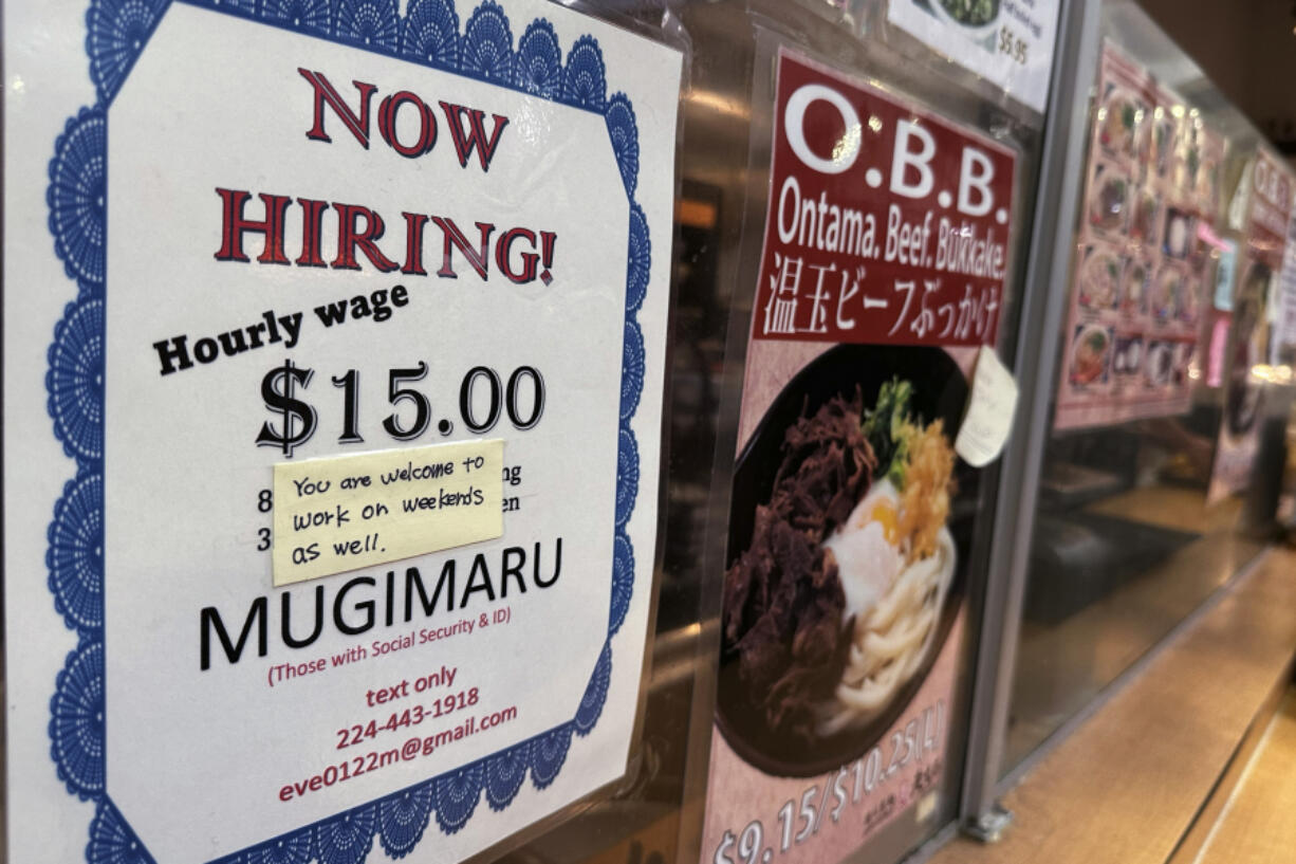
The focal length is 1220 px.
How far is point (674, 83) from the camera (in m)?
0.443
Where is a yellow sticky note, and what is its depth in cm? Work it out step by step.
Position in the image: (384, 507)
Edges: (275, 532), (500, 480)
Span in pixels = sqrt((500 - 275)**2 + (532 - 480)**2) = 231 px
True span ~ 7.3 cm
Distance = focal length * true span / span in pixels = 1220 * 7.3 / 231 = 38.6 cm
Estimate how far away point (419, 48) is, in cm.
37.5
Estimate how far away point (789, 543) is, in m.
0.537
